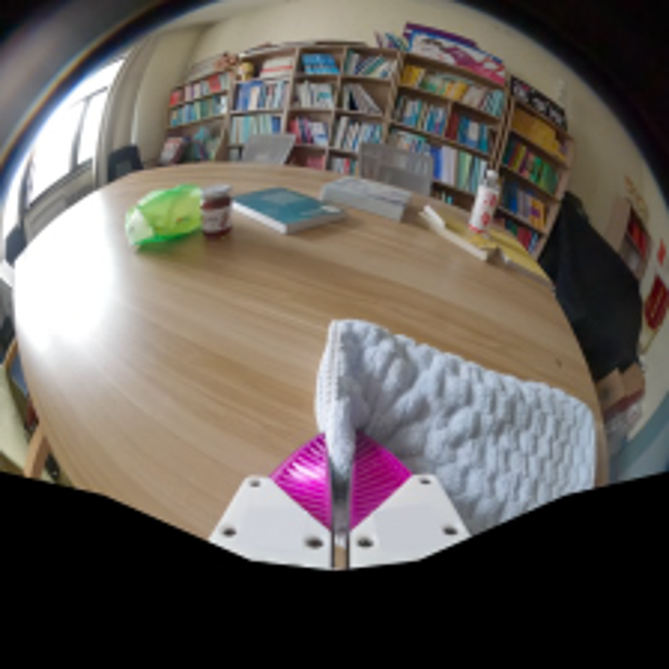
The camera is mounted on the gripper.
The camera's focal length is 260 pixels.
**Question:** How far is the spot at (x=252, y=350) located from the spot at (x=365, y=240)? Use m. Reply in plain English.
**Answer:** A string stretched from the spot at (x=252, y=350) to the spot at (x=365, y=240) would measure 0.329 metres.

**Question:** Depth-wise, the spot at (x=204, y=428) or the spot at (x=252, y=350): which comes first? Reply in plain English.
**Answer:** The spot at (x=204, y=428) and the spot at (x=252, y=350) differ in depth, and the closer of them is the spot at (x=204, y=428).

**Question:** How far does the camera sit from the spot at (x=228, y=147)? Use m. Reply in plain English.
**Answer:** The spot at (x=228, y=147) appears at a camera distance of 1.786 metres.

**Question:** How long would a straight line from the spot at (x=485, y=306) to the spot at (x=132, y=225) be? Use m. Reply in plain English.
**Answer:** The segment joining the spot at (x=485, y=306) and the spot at (x=132, y=225) has a length of 0.631 metres.

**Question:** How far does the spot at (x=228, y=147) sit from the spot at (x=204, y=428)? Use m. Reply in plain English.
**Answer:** As the crow flies, the spot at (x=204, y=428) to the spot at (x=228, y=147) is 2.555 metres.

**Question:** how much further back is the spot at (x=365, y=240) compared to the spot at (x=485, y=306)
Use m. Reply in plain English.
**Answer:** The spot at (x=365, y=240) is more remote from the camera than the spot at (x=485, y=306) by 0.094 metres.

